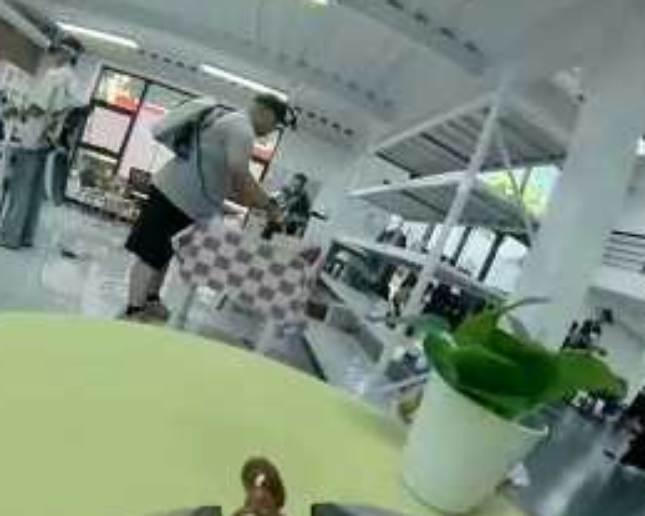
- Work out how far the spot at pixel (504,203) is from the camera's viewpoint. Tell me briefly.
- 171 cm or so.
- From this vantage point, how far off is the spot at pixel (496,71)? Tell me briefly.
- Somewhere near 266 cm.
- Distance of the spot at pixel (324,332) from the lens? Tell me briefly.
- It's about 316 cm away.
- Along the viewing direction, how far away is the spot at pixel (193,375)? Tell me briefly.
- The depth is 33 cm.
